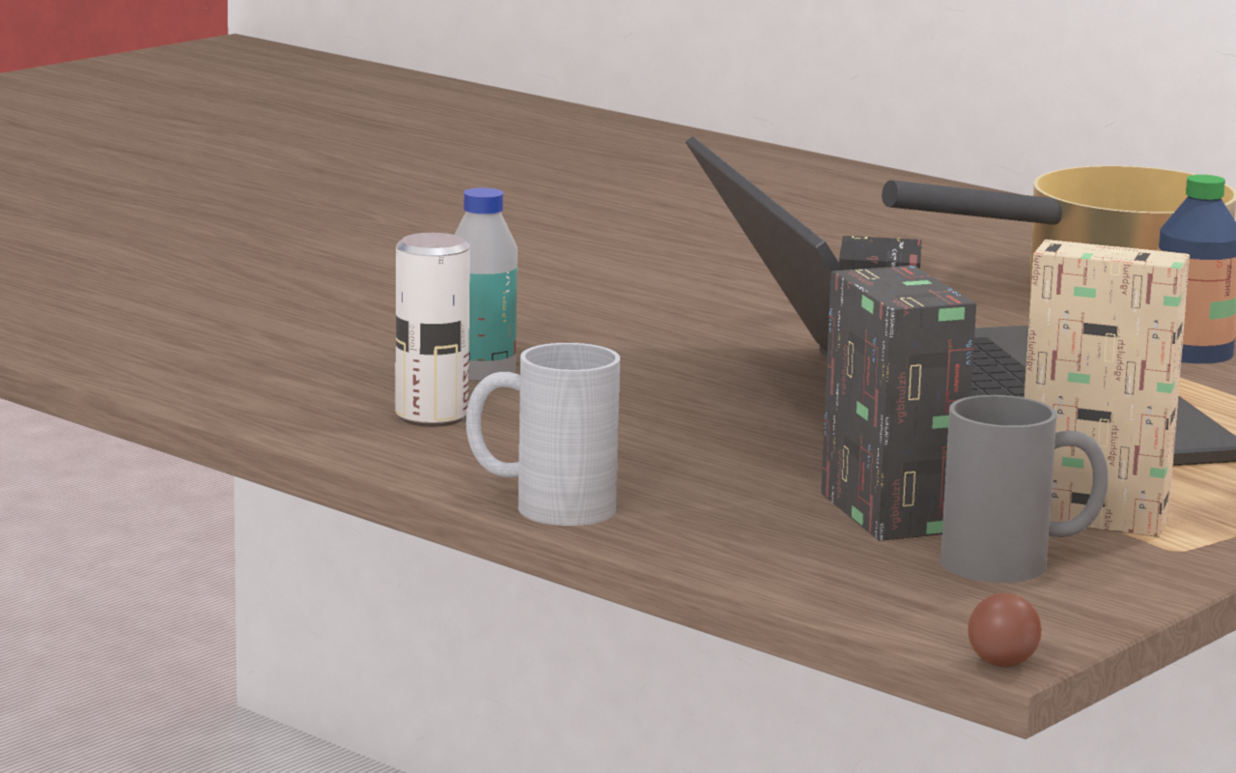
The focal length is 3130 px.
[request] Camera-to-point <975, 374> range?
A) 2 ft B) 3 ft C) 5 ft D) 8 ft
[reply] D
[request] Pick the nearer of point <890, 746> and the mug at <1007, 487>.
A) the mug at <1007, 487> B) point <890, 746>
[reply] A
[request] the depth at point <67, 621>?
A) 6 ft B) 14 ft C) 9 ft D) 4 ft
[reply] B
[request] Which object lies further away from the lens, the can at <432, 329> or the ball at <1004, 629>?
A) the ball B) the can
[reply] B
